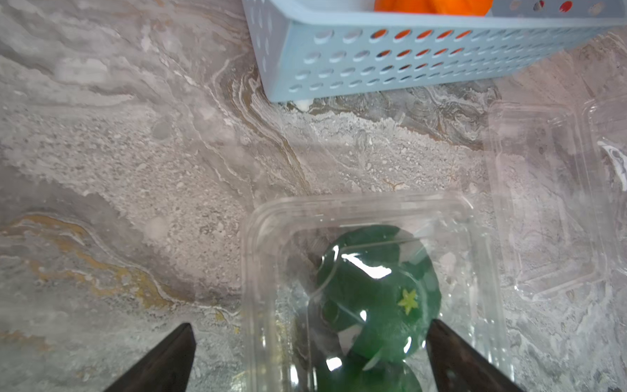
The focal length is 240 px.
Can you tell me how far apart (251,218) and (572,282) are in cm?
34.7

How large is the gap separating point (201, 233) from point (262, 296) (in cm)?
5.4

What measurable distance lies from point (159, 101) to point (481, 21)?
0.186m

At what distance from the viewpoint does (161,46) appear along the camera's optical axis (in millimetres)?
149

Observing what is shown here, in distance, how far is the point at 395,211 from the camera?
19.3cm

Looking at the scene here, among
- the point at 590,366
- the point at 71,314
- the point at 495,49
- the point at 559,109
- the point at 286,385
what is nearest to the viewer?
the point at 71,314

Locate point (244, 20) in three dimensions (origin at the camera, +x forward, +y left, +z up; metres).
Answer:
(0.169, 0.049, 0.117)

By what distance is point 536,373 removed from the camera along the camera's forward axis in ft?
0.738

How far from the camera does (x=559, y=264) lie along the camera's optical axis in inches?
10.05

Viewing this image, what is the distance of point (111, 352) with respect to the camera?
4.86 inches

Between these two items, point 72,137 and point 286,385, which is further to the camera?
point 286,385

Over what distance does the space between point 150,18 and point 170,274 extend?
15.0 centimetres

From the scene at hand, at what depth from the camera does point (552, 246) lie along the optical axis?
0.255 m

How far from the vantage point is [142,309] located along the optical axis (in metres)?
0.130

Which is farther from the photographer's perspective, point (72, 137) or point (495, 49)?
point (495, 49)

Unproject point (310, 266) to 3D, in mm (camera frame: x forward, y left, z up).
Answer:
(164, 2, -46)

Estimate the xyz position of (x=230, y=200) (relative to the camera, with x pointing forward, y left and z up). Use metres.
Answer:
(0.152, 0.054, -0.003)

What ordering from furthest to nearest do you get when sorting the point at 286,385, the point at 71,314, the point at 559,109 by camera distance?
the point at 559,109 > the point at 286,385 > the point at 71,314

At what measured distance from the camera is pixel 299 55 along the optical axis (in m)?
0.117

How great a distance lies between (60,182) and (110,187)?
2.2 cm

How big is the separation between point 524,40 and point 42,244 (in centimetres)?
31.7

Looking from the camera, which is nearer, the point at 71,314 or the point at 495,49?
the point at 71,314

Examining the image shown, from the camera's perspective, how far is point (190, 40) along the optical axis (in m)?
0.156
